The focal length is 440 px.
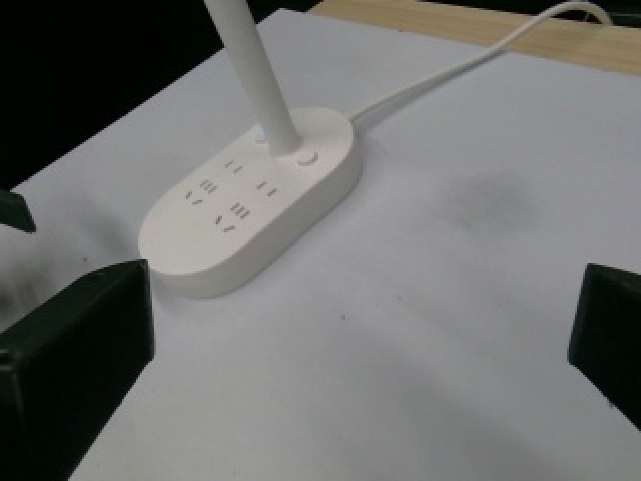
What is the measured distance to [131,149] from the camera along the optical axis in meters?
0.450

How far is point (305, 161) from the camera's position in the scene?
303 mm

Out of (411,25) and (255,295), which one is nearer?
(255,295)

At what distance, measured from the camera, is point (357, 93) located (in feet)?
1.315

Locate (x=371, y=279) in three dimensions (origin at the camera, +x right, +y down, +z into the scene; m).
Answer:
(0.031, 0.024, 0.265)

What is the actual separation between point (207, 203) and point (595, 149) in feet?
0.855

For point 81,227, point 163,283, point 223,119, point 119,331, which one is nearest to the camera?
point 119,331

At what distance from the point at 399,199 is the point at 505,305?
10.4 cm

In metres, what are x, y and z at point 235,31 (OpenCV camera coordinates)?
(-0.049, -0.121, 0.249)

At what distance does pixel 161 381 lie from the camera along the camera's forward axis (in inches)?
10.27

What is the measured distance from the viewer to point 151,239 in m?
0.301

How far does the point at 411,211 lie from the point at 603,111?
5.92 inches

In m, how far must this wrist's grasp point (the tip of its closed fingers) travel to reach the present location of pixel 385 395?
0.130

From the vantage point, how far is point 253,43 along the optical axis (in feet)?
0.845

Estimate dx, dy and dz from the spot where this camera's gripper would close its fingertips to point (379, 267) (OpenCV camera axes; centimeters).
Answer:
(2.9, 1.0, 15.7)

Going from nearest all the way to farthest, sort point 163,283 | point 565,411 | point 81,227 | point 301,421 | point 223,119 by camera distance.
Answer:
point 565,411
point 301,421
point 163,283
point 81,227
point 223,119

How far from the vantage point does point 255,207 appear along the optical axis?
29.1 centimetres

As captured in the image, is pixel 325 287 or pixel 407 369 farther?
pixel 325 287

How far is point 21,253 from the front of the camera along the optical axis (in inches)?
15.31

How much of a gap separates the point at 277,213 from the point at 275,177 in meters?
0.036

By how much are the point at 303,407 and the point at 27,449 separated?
183 millimetres

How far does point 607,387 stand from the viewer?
0.271 feet

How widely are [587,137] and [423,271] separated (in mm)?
147

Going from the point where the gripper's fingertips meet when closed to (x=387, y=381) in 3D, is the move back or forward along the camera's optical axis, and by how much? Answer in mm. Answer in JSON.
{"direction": "forward", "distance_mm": 110}

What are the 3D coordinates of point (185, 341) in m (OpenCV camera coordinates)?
(-0.086, 0.064, 0.275)

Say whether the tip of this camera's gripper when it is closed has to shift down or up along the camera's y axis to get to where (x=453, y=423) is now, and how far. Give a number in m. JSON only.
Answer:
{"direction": "down", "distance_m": 0.078}

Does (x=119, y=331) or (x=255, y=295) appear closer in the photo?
(x=119, y=331)
